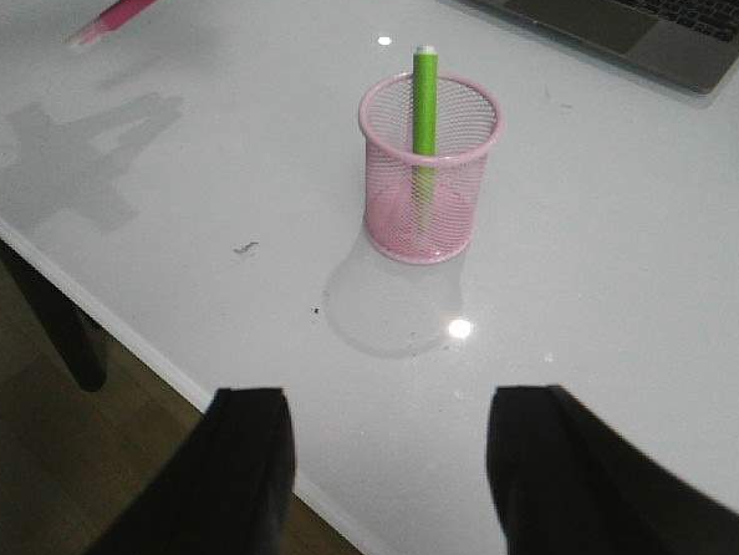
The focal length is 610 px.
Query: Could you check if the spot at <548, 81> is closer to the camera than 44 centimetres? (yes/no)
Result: No
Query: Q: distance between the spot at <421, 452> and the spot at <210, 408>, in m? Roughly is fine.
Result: 0.26 metres
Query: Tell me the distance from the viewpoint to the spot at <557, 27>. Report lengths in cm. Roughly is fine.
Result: The spot at <557, 27> sits about 60 centimetres away.
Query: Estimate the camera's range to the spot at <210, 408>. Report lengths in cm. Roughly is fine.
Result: Looks like 10 centimetres.
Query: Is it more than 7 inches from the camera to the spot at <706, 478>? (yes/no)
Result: Yes
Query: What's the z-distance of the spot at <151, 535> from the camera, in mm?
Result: Depth: 77 millimetres.
